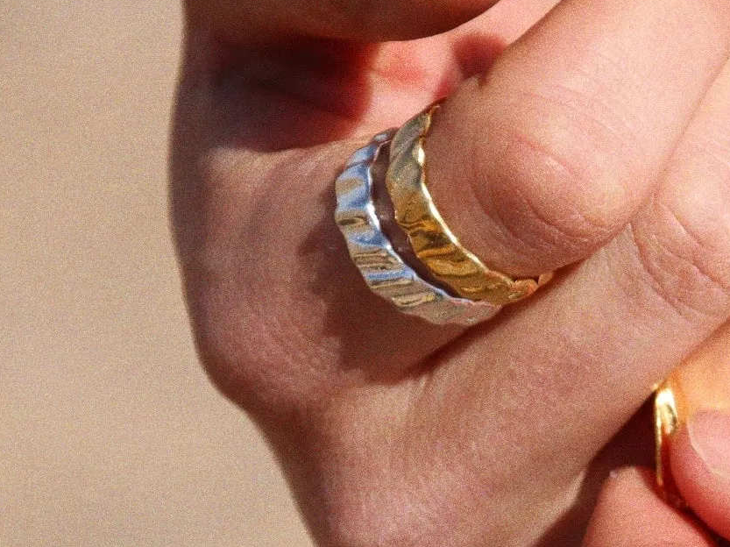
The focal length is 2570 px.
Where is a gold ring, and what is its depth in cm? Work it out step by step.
Position in the image: (435, 227)
Endpoints: (391, 140), (491, 304)
Apparent span = √((491 - 391)² + (304 - 140)²) = 192 px
Actual span ≈ 1.9 cm
Distance from the camera = focal length · actual span / apparent span = 2570 · 1.9 / 192 = 25.4 cm
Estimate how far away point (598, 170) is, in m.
0.249
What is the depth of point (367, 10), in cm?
26.3
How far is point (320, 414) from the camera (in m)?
0.284
